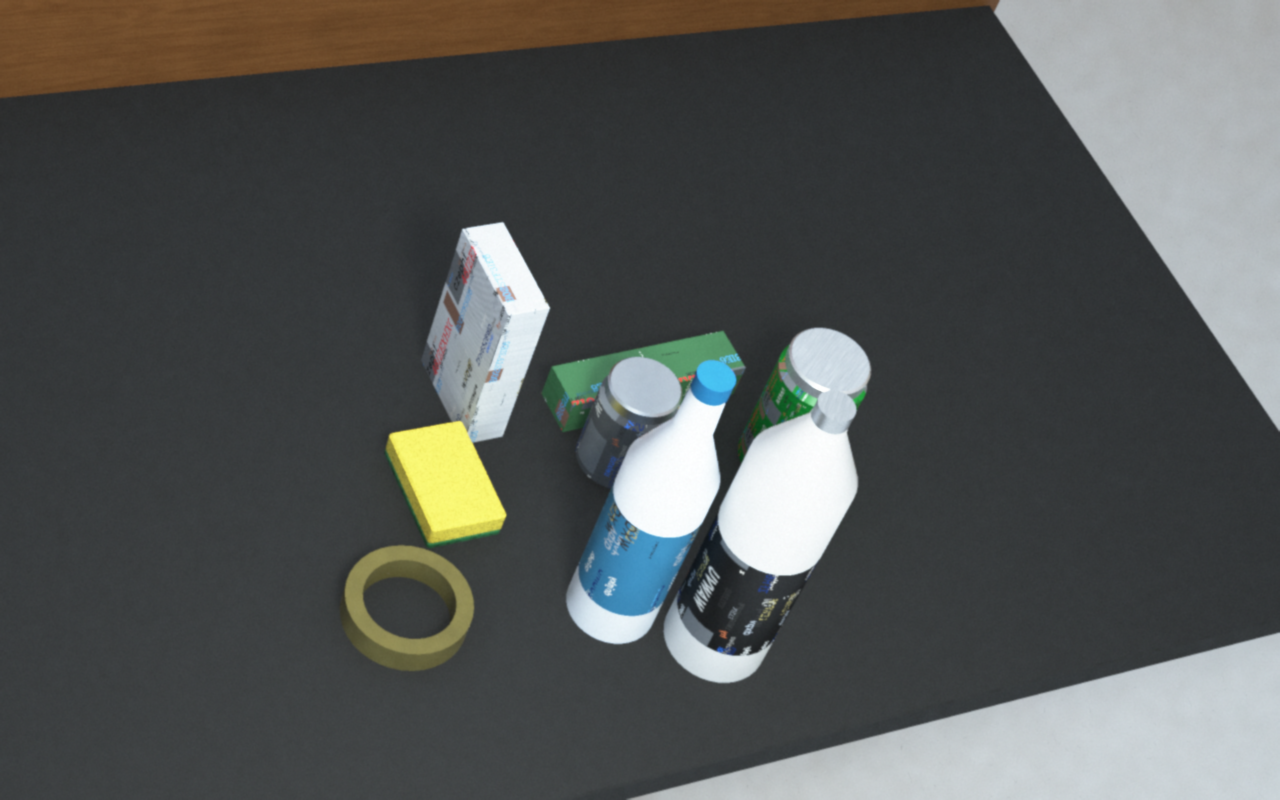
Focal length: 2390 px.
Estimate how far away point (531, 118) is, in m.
2.33
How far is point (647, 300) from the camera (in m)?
2.22
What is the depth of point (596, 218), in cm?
226.7
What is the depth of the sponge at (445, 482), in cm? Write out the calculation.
True span ≈ 7.1 cm
Edge pixels: (406, 500), (482, 466)
Apparent span = sqrt((482 - 406)^2 + (500 - 466)^2) = 83 px
Distance = focal length * true span / apparent span = 2390 * 7.1 / 83 = 204.4 cm
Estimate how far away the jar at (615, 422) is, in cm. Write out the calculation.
True span ≈ 11.6 cm
Edge pixels: (579, 464), (665, 367)
Apparent span = sqrt((665 - 579)^2 + (464 - 367)^2) = 130 px
Distance = focal length * true span / apparent span = 2390 * 11.6 / 130 = 213.3 cm
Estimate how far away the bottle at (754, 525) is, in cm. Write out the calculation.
True span ≈ 8.6 cm
Edge pixels: (719, 508), (819, 558)
Apparent span = sqrt((819 - 719)^2 + (558 - 508)^2) = 112 px
Distance = focal length * true span / apparent span = 2390 * 8.6 / 112 = 183.5 cm
